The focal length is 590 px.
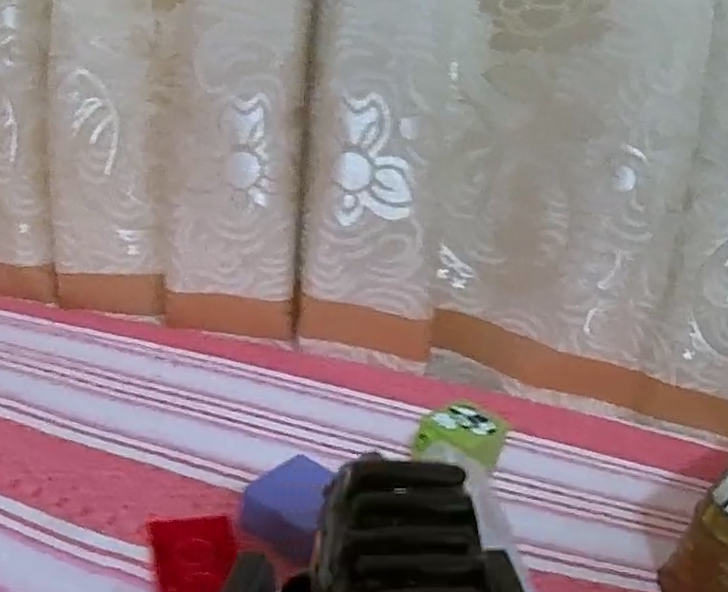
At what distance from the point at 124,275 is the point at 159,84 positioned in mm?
140

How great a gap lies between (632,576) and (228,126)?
336 mm

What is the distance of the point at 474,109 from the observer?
0.37 m

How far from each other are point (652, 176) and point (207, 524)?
30.9cm

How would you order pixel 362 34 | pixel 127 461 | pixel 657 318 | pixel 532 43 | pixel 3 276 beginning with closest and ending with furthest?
pixel 127 461, pixel 362 34, pixel 532 43, pixel 657 318, pixel 3 276

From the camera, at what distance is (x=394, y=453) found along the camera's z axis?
0.30 meters

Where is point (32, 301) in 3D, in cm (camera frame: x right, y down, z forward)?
(-26.3, -0.7, 41.3)

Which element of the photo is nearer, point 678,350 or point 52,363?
point 52,363

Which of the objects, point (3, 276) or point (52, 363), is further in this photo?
point (3, 276)

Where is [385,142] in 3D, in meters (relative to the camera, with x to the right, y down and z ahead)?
(0.012, -0.091, 0.334)

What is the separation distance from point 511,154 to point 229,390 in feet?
0.76

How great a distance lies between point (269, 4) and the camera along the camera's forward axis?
312 millimetres

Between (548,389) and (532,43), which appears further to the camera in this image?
(548,389)

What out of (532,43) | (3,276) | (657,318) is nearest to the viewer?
(532,43)

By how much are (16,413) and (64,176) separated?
0.605 feet

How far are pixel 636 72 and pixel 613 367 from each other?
7.83 inches

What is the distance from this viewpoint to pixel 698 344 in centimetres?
36.7

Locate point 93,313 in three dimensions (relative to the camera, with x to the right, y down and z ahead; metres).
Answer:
(-0.205, 0.006, 0.411)

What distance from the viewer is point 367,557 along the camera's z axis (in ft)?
0.28

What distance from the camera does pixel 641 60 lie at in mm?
301

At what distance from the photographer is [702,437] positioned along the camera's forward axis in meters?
0.38

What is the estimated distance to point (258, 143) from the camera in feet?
1.15

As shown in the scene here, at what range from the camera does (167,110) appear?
0.36 meters
